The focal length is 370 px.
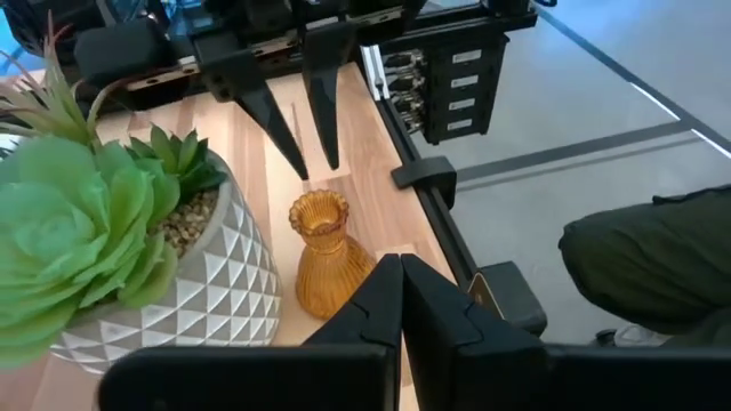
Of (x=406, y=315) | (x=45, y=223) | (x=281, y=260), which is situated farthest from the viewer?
(x=281, y=260)

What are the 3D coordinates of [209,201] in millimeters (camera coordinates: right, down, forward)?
(-94, -5, 219)

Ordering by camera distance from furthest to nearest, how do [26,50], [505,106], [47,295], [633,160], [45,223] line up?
[505,106] > [633,160] > [26,50] > [45,223] > [47,295]

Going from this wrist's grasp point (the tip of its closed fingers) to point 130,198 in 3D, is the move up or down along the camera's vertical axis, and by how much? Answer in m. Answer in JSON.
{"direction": "up", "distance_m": 0.025}

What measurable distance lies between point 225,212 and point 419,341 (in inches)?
6.72

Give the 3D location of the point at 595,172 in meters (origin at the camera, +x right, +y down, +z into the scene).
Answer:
(0.975, -0.160, 1.571)

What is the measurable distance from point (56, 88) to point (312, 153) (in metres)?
0.261

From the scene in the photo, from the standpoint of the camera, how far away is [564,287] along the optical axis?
1234 millimetres

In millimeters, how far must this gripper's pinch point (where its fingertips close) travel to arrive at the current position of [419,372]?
32

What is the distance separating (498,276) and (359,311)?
19.4 cm

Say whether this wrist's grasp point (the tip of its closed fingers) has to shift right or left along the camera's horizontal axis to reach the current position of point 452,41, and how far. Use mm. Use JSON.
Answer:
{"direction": "right", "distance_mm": 124}

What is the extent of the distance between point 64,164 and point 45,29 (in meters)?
0.417

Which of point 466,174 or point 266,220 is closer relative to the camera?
point 266,220

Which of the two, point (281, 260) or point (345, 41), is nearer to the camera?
point (345, 41)

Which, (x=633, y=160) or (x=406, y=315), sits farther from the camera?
(x=633, y=160)

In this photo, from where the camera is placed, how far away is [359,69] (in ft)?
1.828

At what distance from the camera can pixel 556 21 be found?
8.456ft

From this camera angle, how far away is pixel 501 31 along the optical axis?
58.1 centimetres

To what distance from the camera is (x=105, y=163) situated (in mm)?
182

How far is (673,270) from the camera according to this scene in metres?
0.515

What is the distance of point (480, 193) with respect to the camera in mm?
1556

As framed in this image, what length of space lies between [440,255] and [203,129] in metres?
0.360

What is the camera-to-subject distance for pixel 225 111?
0.516 m

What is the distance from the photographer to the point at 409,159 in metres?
0.414

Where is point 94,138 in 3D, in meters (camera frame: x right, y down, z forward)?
(-0.148, -0.039, 0.198)

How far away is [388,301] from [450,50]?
596mm

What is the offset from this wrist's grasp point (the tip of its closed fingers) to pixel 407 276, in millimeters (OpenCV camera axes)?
(-1, -3, -20)
